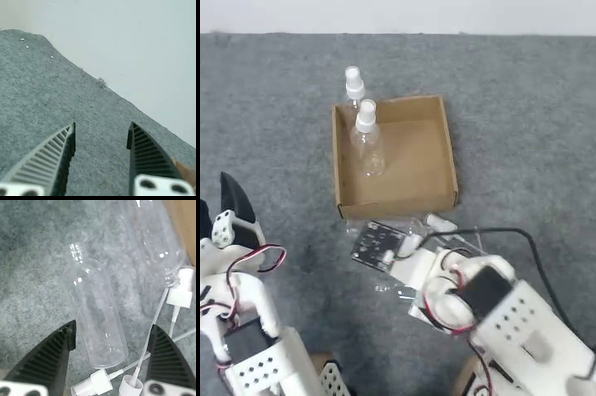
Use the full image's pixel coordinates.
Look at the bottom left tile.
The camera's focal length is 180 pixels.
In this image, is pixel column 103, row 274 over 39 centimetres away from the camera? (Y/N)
N.

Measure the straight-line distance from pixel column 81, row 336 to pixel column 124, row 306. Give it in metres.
I'd say 0.057 metres.

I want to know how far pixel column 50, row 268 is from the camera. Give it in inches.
I'd say 7.1 inches.

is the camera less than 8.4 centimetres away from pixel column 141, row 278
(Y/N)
N.

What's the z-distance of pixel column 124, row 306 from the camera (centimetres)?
Depth: 19.8 centimetres.

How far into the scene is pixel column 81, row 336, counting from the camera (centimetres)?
Roughly 19.7 centimetres from the viewpoint.

